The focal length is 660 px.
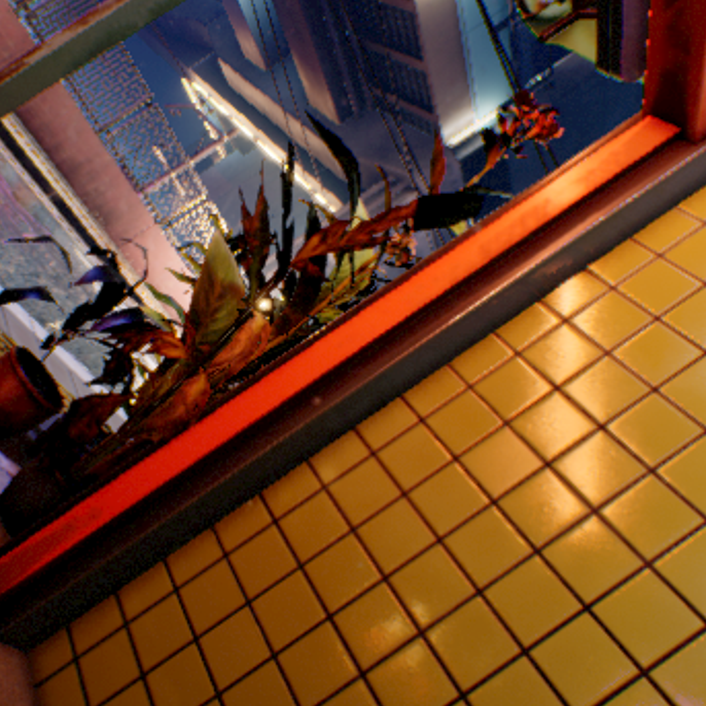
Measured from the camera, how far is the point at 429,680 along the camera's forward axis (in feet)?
5.18

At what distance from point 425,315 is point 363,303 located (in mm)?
197

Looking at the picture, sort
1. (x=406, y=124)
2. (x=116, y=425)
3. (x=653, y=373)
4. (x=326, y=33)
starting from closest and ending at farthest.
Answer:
1. (x=653, y=373)
2. (x=116, y=425)
3. (x=326, y=33)
4. (x=406, y=124)

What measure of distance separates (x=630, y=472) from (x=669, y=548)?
19 centimetres

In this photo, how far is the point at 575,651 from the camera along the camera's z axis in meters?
1.56

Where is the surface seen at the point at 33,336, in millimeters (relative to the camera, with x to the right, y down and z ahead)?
(-1935, -102, 3719)

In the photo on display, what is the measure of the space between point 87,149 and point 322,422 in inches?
453

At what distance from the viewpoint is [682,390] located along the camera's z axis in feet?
5.99

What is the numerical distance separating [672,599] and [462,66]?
744 inches

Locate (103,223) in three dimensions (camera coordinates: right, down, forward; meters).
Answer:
(-5.10, -2.66, 12.64)

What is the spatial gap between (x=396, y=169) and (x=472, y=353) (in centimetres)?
1833

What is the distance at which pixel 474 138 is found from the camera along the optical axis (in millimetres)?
20101

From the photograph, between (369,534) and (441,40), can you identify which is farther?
(441,40)

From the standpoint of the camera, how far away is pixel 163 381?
2.35 metres

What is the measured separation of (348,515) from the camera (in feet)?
6.03

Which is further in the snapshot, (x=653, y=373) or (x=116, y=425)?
(x=116, y=425)

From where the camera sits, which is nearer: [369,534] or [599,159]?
[369,534]

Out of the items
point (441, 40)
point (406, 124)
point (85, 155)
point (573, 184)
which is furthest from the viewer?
point (406, 124)

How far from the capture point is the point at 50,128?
10.9 metres

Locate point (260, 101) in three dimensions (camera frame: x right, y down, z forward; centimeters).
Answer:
(-368, -977, 2474)

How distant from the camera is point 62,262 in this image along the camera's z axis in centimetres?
750

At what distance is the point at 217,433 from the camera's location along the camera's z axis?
1.85 m

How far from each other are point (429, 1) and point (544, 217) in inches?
660
